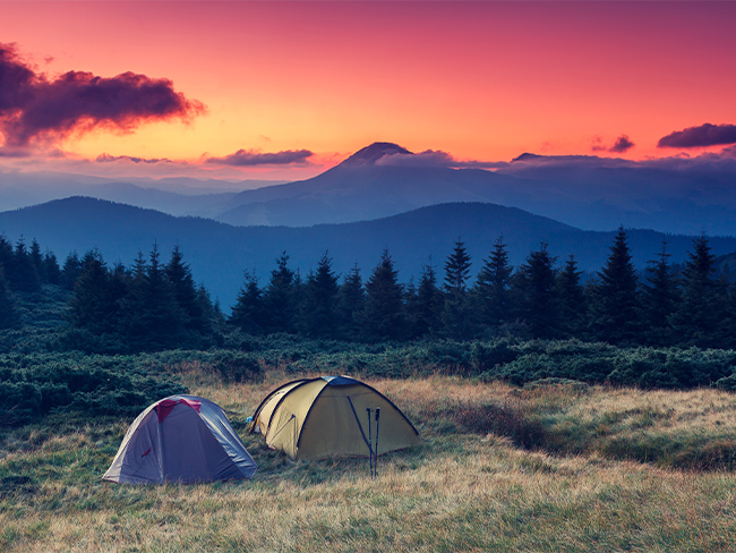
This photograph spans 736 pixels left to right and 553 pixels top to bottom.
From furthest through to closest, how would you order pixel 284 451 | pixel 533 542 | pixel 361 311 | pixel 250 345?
pixel 361 311
pixel 250 345
pixel 284 451
pixel 533 542

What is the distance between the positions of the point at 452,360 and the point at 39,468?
17.5 meters

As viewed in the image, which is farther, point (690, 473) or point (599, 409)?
point (599, 409)

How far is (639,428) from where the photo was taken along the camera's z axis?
41.5 ft

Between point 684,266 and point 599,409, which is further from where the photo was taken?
point 684,266

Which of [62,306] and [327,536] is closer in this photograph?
[327,536]

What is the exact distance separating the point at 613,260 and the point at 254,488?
31.3m

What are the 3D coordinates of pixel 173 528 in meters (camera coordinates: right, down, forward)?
(-2.85, 3.70, 7.24)

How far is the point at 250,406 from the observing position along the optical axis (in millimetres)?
16328

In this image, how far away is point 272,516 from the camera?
7238 millimetres

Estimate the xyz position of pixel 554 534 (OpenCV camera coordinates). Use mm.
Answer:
(2091, 2891, 5535)

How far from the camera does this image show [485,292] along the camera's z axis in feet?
123

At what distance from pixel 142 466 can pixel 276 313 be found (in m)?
34.0

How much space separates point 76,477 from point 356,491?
233 inches

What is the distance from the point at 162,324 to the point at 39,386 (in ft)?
58.8

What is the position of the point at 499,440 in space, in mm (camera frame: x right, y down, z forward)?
(3300, 4093, 12336)

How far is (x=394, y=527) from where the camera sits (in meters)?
6.26

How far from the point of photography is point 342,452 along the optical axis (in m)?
11.9

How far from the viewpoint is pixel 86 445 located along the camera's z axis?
12.1 meters

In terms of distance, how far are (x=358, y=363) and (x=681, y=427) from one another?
14.8 meters

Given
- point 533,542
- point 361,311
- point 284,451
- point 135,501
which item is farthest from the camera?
point 361,311

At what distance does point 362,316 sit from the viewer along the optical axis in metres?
40.8

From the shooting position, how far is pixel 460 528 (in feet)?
19.7
